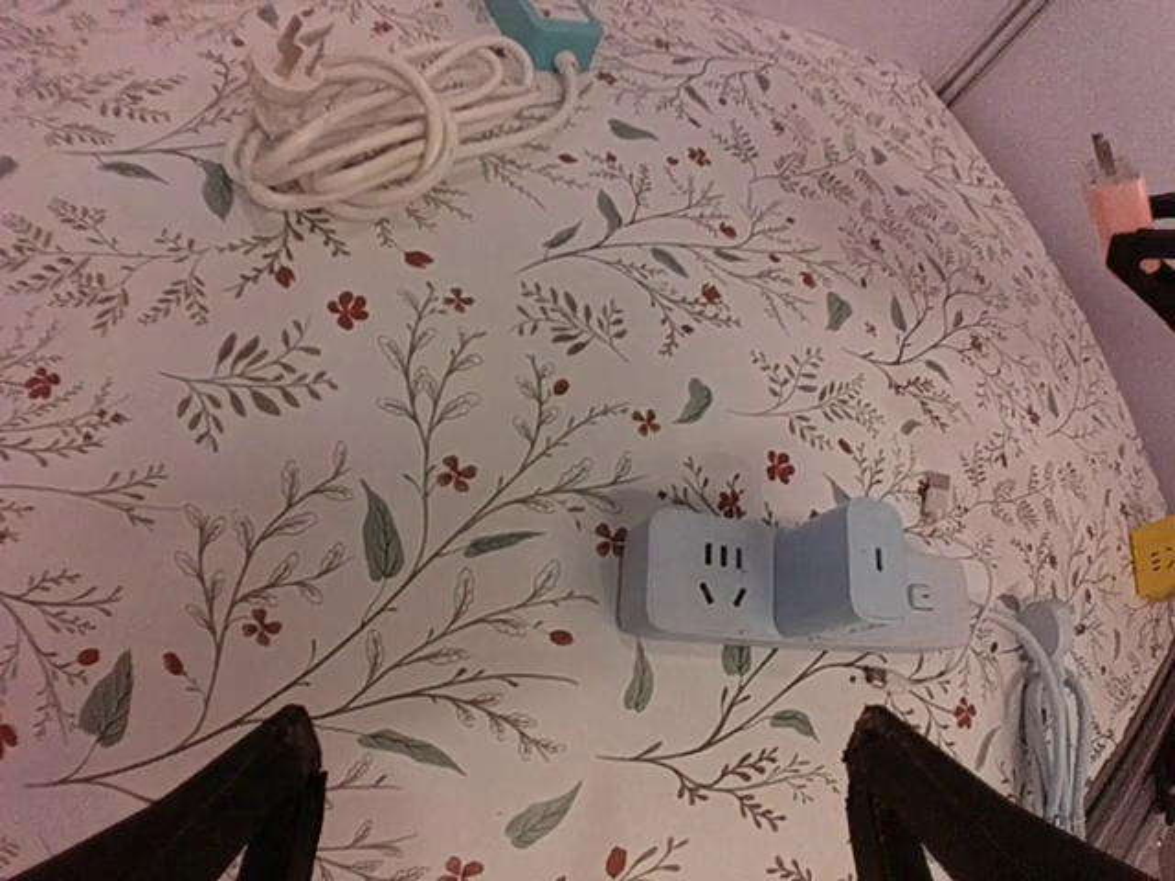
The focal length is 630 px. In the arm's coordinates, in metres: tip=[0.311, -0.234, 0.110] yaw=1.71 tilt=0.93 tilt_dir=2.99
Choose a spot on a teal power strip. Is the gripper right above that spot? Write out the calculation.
Teal power strip: pixel (544, 37)
Spot straight below the gripper: (461, 729)
Error right in the picture ≈ 0.006 m
Error up in the picture ≈ 0.352 m
Picture right, in the arm's axes = (cos(yaw), sin(yaw)) = (cos(1.71), sin(1.71)) = (-0.139, 0.990)
Picture up, in the arm's axes = (-sin(yaw), cos(yaw)) = (-0.990, -0.139)
Move = error right × picture right + error up × picture up = 0.006 × (-0.139, 0.990) + 0.352 × (-0.990, -0.139) = (-0.349, -0.043) m
Goal = tip + move = (0.311, -0.234) + (-0.349, -0.043) = (-0.038, -0.277) m
Distance to move = √((-0.349)² + (-0.043)²) = 0.352 m
Lined up (within 0.02 m)? 0.352 ≥ 0.02, so no
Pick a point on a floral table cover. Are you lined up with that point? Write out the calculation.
Floral table cover: pixel (327, 467)
Spot straight below the gripper: (461, 729)
Error right in the picture ≈ -0.054 m
Error up in the picture ≈ 0.084 m
Picture right, in the arm's axes = (cos(yaw), sin(yaw)) = (cos(1.71), sin(1.71)) = (-0.139, 0.990)
Picture up, in the arm's axes = (-sin(yaw), cos(yaw)) = (-0.990, -0.139)
Move = error right × picture right + error up × picture up = -0.054 × (-0.139, 0.990) + 0.084 × (-0.990, -0.139) = (-0.076, -0.065) m
Goal = tip + move = (0.311, -0.234) + (-0.076, -0.065) = (0.235, -0.299) m
Distance to move = √((-0.076)² + (-0.065)²) = 0.100 m
Lined up (within 0.02 m)? 0.100 ≥ 0.02, so no
